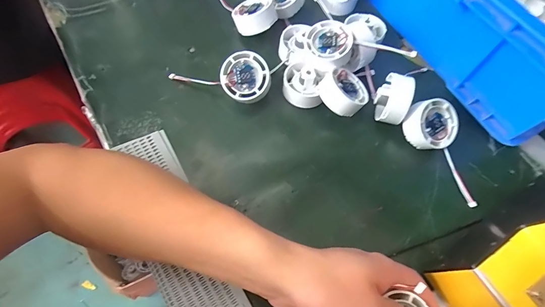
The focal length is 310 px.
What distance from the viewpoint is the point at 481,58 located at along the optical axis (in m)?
0.34

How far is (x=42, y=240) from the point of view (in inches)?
36.36

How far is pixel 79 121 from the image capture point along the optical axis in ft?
2.63

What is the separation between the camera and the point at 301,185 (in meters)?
0.32

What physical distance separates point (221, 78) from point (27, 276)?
100.0 centimetres

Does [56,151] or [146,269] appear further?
[146,269]

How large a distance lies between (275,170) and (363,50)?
17.5 cm

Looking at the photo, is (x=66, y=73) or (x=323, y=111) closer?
(x=323, y=111)

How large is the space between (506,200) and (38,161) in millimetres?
451

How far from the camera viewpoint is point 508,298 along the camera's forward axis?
0.707 feet

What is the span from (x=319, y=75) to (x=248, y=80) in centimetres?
8.6

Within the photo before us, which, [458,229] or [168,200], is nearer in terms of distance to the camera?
[168,200]

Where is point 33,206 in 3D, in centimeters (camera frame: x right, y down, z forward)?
(-19.1, 4.2, 24.5)

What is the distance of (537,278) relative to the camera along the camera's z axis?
217 mm

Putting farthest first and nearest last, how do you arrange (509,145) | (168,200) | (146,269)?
(146,269) → (509,145) → (168,200)

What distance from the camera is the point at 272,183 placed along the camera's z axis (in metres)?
0.32

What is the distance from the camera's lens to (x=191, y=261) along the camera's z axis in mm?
242

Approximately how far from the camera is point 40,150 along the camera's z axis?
268 mm

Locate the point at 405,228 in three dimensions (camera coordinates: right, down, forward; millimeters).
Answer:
(135, 76, 312)

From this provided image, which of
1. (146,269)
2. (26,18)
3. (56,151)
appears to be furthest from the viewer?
(146,269)

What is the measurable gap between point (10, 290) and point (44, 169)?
3.200 ft

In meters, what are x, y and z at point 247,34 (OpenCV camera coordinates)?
(-0.033, -0.152, 0.394)

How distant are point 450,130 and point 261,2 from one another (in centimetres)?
27.3
